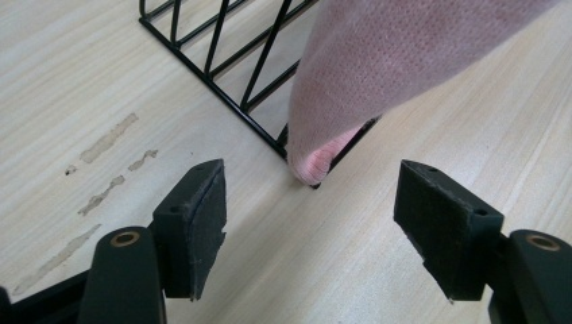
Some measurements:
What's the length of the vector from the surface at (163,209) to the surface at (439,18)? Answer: 0.081 meters
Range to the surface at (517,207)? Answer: 0.185 meters
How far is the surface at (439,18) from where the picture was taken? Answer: 0.070 meters
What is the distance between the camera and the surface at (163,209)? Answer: 0.071 meters
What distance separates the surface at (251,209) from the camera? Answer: 0.169 meters
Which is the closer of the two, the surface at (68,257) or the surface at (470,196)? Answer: the surface at (470,196)
